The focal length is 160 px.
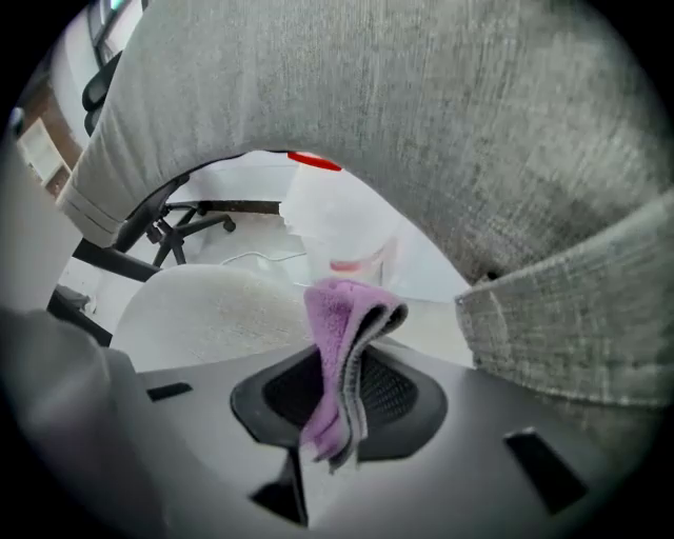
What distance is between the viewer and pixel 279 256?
2.413 feet

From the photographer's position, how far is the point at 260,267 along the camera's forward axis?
2.302ft

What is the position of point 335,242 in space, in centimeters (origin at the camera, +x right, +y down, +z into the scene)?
(-1.3, -5.3, 38.1)

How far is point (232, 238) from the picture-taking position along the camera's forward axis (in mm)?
781

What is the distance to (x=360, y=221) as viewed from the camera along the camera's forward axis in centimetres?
34.9

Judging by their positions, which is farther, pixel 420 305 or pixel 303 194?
pixel 420 305

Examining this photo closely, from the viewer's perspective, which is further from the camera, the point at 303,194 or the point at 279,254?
the point at 279,254

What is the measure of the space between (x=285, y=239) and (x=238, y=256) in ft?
0.85

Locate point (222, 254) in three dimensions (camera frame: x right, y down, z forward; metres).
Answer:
(-0.624, -0.055, 0.728)

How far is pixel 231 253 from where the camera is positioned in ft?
2.41

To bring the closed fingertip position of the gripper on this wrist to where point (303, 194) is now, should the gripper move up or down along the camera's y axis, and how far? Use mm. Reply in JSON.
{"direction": "up", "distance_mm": 203}

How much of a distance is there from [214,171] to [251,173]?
0.802 feet

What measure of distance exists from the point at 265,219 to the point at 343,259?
66.8 cm

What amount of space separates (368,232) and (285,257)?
493mm

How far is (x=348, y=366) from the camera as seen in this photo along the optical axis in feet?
0.28

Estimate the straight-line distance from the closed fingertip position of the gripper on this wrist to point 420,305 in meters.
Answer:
0.64

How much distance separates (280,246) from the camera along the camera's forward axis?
30.06 inches

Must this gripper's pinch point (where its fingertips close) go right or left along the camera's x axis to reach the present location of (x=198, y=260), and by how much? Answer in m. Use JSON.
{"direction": "left", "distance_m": 0.777}

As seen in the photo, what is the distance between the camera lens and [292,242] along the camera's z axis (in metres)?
0.78

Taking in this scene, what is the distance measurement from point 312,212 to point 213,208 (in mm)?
1010

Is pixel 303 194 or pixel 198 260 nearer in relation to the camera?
pixel 303 194

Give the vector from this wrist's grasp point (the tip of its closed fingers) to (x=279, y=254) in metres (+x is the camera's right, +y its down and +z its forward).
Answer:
(-0.291, -0.104, 0.636)

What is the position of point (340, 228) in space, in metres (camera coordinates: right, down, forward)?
(0.000, -0.082, 0.357)

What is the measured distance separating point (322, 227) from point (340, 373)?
0.31m

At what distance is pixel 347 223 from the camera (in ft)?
1.15
